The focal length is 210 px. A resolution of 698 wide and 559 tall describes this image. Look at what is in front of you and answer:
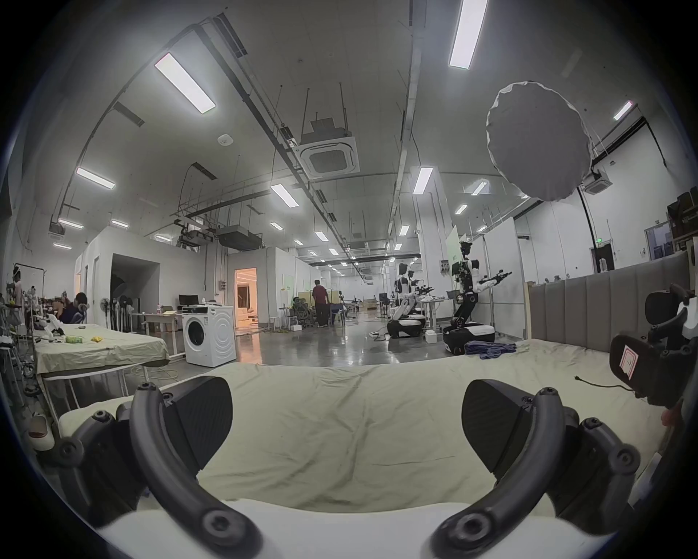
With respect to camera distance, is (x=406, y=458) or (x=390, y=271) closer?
(x=406, y=458)

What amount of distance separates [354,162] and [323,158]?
59.7 centimetres

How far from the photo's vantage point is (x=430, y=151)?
5.39 m

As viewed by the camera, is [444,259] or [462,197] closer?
[444,259]

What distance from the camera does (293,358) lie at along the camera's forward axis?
10.433ft

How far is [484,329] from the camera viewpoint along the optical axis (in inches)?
93.21

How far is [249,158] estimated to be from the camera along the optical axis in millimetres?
5121

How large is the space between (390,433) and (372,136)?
634.4 cm

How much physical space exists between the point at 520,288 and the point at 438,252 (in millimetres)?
4113

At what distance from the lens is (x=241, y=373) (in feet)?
3.13

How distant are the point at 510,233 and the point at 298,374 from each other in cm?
320.7

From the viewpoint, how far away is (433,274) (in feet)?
20.31

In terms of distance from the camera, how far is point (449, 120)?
3.93 meters

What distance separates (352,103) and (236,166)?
407.0cm

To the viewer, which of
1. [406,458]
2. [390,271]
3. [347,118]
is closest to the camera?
[406,458]

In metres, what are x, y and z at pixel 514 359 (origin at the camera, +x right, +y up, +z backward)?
(0.827, -0.393, -0.765)

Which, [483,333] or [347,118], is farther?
[347,118]

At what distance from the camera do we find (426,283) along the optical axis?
6.25m

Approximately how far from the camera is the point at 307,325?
6.94 m

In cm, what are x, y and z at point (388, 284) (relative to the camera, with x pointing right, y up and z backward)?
(154.1, -14.5, -789.2)

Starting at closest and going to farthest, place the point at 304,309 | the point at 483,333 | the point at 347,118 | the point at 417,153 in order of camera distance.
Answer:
the point at 483,333
the point at 347,118
the point at 417,153
the point at 304,309

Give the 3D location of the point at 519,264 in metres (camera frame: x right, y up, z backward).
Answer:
(2.391, 0.218, -2.254)

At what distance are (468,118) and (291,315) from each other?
321.44 inches
